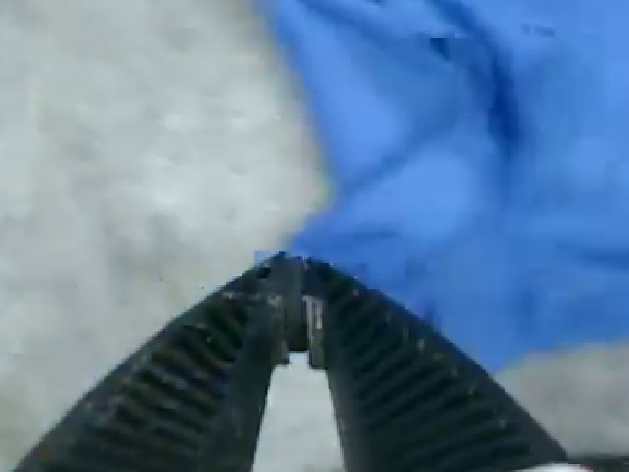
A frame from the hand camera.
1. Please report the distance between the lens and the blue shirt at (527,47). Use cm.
17.9 centimetres
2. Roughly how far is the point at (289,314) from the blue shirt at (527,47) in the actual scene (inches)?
4.0 inches
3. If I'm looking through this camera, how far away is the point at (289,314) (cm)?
12.7 centimetres
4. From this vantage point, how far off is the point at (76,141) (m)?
0.204 metres
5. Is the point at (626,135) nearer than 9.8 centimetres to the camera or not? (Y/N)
N
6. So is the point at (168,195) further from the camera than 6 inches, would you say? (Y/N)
Y
